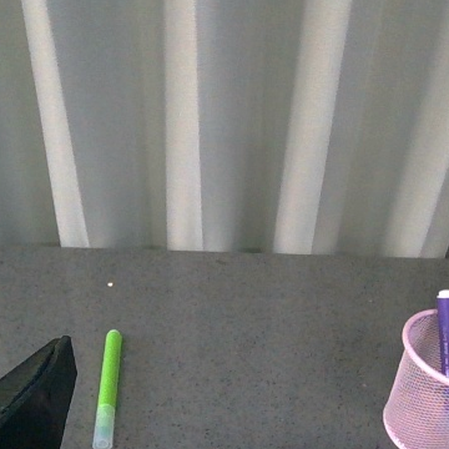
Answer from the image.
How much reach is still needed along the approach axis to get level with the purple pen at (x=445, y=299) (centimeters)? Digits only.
24.8
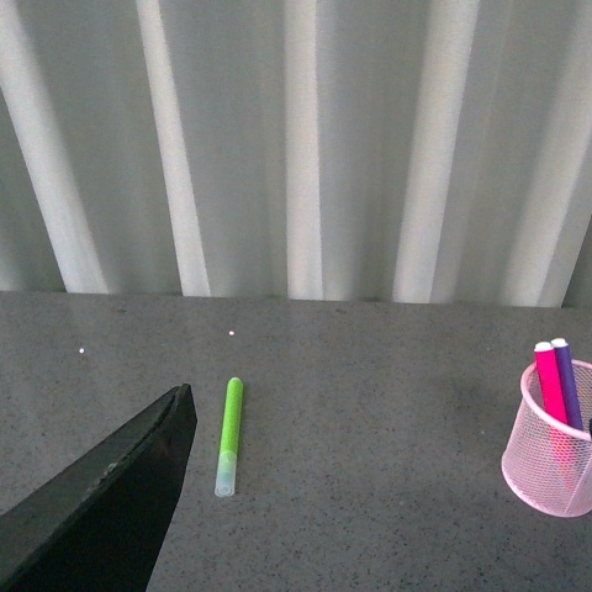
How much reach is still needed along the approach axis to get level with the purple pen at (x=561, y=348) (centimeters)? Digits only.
24.1
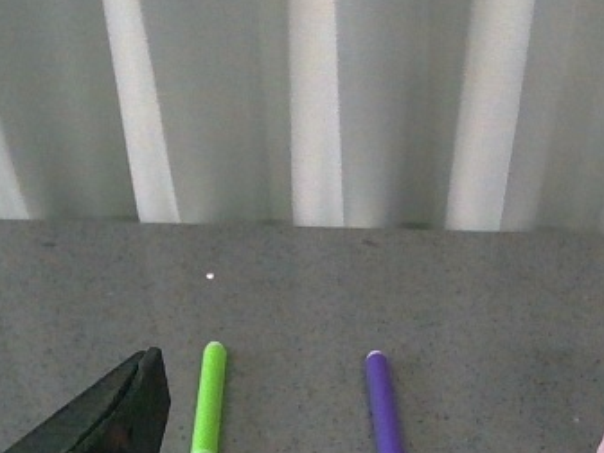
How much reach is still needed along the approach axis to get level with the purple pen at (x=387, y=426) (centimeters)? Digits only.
24.8
